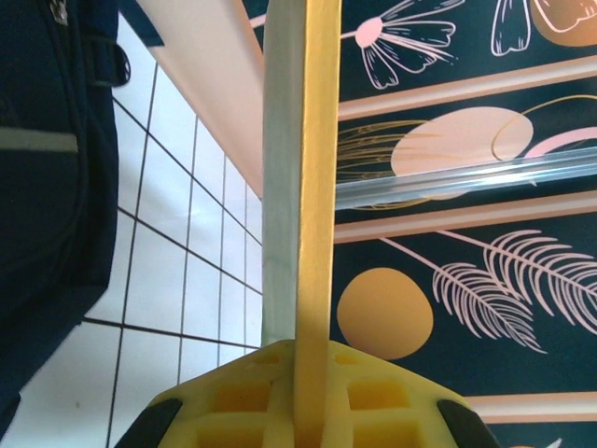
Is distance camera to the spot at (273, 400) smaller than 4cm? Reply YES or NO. NO
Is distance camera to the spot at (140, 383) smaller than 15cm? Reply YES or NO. NO
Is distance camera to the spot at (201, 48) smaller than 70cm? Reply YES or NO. YES
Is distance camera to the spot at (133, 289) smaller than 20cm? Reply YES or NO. NO
